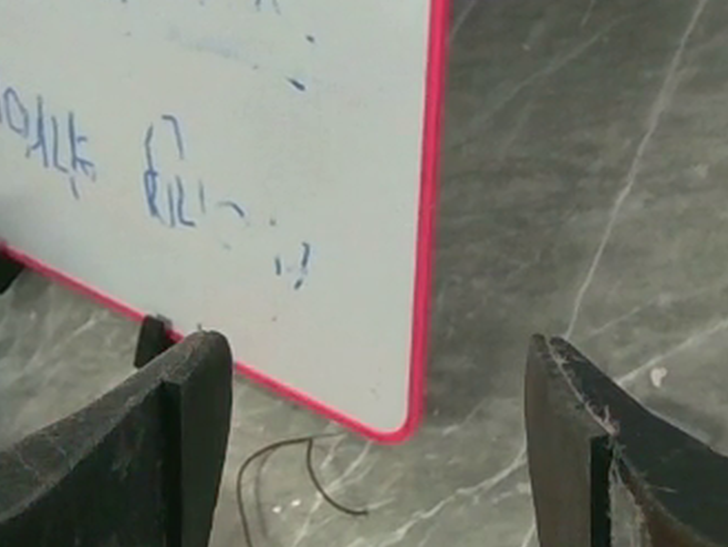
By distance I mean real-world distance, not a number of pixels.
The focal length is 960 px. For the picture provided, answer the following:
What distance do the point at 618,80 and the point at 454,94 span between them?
0.101 meters

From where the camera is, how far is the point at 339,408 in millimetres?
481

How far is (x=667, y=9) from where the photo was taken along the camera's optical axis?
572 millimetres

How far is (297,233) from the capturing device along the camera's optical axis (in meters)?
0.452

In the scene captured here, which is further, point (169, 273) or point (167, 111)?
point (169, 273)

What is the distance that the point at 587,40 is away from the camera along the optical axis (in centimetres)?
58.2

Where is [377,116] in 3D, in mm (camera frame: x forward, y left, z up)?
(395, -6, 65)

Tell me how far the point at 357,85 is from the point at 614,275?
0.635 ft

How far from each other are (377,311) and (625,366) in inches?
5.45

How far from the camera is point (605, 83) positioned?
56.4 centimetres

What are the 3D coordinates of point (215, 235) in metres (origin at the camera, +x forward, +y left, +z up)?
(0.489, 0.074, 0.019)

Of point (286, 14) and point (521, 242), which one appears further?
point (521, 242)

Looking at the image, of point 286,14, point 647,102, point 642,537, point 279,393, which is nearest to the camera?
point 642,537

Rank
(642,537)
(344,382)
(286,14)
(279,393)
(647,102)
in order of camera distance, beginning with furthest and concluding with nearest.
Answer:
1. (647,102)
2. (279,393)
3. (344,382)
4. (286,14)
5. (642,537)

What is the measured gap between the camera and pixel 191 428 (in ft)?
0.409

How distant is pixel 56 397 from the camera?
59.6 centimetres

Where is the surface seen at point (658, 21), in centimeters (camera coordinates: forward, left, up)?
(57.1, -18.0, 15.4)

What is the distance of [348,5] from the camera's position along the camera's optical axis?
38.1 centimetres

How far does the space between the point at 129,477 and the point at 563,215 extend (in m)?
0.460

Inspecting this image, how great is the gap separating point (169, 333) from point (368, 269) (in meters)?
0.164

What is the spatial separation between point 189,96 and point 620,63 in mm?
263

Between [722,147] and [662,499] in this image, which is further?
[722,147]

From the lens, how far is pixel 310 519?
505 millimetres
